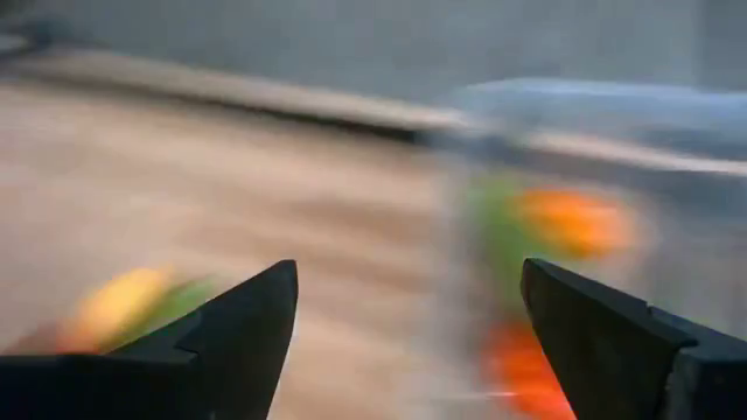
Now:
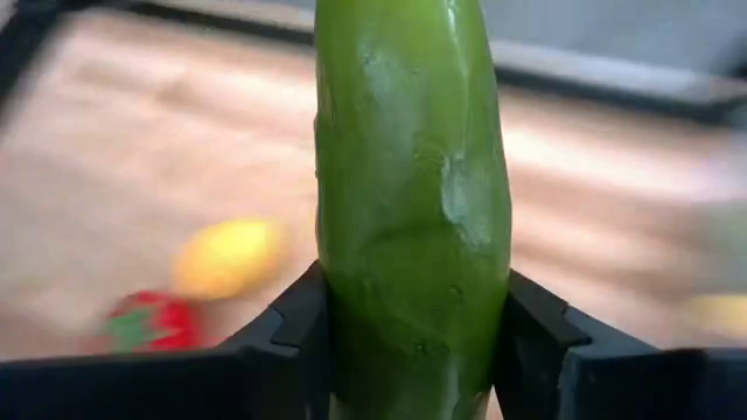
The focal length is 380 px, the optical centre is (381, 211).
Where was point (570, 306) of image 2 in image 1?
on the gripper
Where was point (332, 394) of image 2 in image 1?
on the gripper
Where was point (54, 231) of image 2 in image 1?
[10, 260]
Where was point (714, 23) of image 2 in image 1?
[540, 61]
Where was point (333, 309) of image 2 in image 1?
on the gripper
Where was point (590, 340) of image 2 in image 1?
on the gripper
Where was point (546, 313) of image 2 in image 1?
on the gripper
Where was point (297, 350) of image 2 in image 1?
on the gripper
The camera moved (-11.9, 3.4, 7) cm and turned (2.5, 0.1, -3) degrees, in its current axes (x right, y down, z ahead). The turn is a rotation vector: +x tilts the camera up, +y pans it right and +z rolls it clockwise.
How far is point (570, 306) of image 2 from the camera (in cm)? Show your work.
In image 1: it moves with the camera, so can't triangulate
Depth by eye ~ 7.5 cm
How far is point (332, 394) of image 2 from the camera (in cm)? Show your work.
In image 1: it moves with the camera, so can't triangulate
Depth by eye ~ 8.1 cm
